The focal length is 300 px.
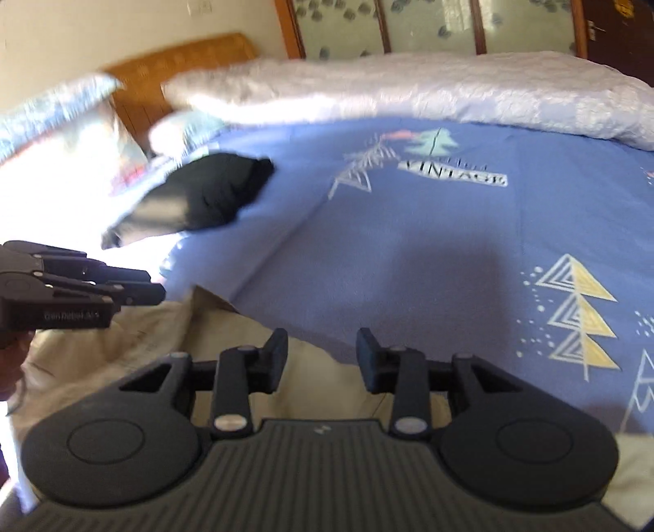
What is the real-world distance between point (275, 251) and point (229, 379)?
297 mm

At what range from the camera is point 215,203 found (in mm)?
458

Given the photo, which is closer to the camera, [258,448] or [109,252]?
[258,448]

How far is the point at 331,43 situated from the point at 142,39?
1395 mm

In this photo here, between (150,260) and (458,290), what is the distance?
1.383ft

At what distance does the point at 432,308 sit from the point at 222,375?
21.5 centimetres

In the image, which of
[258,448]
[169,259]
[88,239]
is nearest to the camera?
[258,448]

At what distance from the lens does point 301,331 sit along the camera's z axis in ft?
0.86

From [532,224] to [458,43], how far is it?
194.7 centimetres

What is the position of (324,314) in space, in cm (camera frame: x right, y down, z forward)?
(0.4, 4.6, 27.3)

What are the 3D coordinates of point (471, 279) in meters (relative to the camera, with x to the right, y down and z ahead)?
(0.144, 0.015, 0.266)

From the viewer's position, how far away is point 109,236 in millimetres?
494

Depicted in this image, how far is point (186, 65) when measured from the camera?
122.9cm

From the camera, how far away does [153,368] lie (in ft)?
0.25

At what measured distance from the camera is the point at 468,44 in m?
1.45

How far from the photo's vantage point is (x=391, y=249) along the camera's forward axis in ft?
1.07

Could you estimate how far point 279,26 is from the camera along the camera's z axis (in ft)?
6.04

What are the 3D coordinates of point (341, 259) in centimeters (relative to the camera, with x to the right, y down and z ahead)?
(2.3, -0.4, 32.9)

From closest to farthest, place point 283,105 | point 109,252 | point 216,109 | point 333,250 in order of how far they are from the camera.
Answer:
point 333,250 < point 109,252 < point 283,105 < point 216,109

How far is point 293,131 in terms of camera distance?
0.79m

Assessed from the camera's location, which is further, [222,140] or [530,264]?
[222,140]

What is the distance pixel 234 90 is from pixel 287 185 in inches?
33.85

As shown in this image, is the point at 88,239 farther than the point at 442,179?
Yes
